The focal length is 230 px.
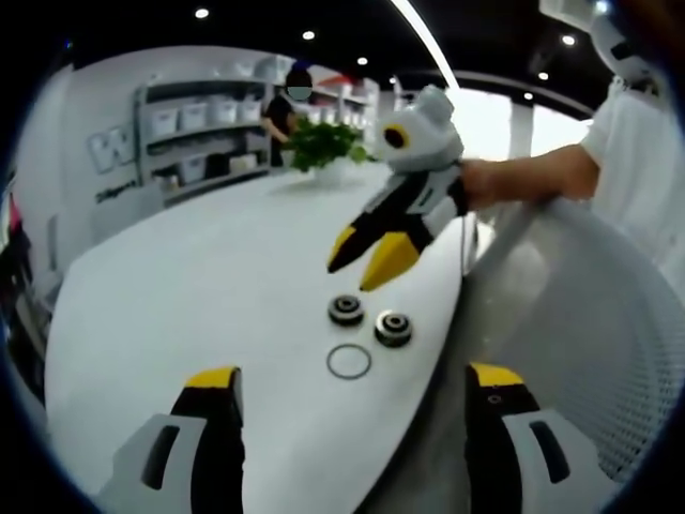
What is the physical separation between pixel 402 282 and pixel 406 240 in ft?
0.619

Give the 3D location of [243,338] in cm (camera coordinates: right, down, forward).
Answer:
(-12.4, 8.9, 23.7)

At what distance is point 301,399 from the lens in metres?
0.178

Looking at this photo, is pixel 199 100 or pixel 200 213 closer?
pixel 200 213

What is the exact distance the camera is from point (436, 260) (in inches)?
15.54

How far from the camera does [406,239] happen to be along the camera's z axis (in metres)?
0.159

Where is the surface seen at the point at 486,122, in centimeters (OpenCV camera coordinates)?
(284.4, -290.5, 340.2)

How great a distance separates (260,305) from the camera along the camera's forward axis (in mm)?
288

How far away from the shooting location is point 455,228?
53.4 cm

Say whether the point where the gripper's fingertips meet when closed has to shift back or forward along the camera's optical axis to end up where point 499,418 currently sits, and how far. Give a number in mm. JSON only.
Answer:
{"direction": "back", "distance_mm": 64}

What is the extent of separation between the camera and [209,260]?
1.285 feet

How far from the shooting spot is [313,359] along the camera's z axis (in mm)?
220

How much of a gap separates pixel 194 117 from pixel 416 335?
2.353 m

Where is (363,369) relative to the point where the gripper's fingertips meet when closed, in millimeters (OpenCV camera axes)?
(11, 48, 94)

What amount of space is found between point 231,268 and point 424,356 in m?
0.340

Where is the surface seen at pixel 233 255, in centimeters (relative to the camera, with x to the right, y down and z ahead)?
(-22.8, -1.5, 41.0)

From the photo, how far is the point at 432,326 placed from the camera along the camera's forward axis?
0.258 meters

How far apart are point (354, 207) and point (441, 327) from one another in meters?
0.484

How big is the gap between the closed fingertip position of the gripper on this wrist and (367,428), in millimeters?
91

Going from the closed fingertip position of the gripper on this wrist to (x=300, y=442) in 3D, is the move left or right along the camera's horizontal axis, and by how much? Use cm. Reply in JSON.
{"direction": "left", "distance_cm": 4.4}

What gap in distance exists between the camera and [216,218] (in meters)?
0.614

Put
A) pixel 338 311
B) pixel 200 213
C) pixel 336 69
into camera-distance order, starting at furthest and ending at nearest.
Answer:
pixel 336 69 → pixel 200 213 → pixel 338 311

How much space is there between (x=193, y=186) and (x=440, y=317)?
2.278 meters

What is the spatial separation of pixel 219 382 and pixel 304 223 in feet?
1.639

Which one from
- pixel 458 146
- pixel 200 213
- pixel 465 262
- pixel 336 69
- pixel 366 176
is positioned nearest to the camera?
pixel 458 146

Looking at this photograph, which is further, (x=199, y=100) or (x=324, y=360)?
(x=199, y=100)

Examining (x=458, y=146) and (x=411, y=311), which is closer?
(x=458, y=146)
